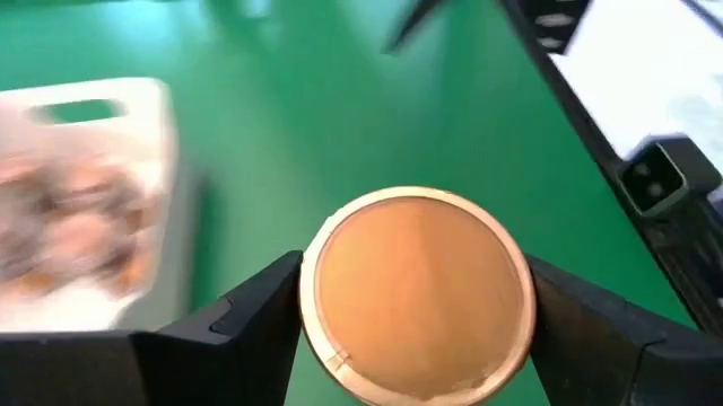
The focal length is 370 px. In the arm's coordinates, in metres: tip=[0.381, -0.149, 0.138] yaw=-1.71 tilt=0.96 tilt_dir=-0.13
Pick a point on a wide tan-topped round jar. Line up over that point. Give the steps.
Wide tan-topped round jar: pixel (418, 294)
Spot straight below the gripper: (398, 270)
Offset right in the image ≈ 0.003 m
Offset up in the image ≈ -0.015 m
Image right, in the arm's axes = (cos(yaw), sin(yaw)) = (cos(-1.71), sin(-1.71)) = (-0.139, -0.990)
Image up, in the arm's axes = (-sin(yaw), cos(yaw)) = (0.990, -0.139)
Move = offset right * image right + offset up * image up = 0.003 * (-0.139, -0.990) + (-0.015) * (0.990, -0.139) = (-0.015, -0.001) m
New position = tip + move = (0.381, -0.149) + (-0.015, -0.001) = (0.366, -0.150) m
Distance to move = sqrt((-0.015)^2 + (-0.001)^2) = 0.015 m
Lined up to begin with (within 0.02 m)? 0.015 < 0.02, so yes
